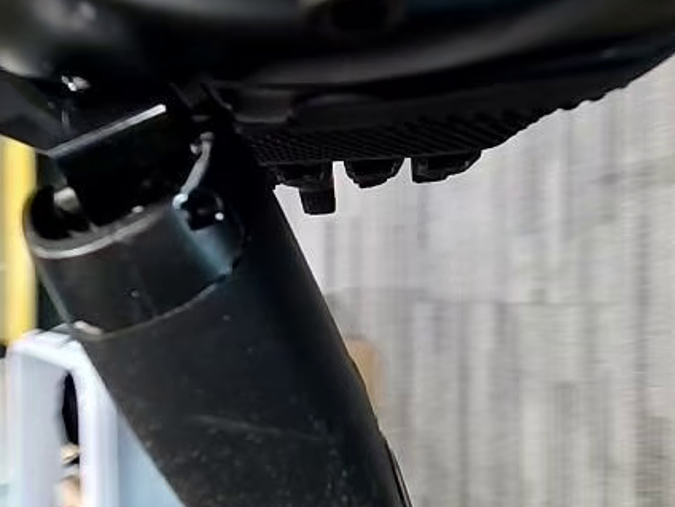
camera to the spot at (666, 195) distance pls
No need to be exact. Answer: 52cm
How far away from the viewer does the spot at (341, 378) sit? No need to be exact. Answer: 7cm
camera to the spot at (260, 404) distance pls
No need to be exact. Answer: 6cm
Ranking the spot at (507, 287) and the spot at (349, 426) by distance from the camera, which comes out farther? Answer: The spot at (507, 287)
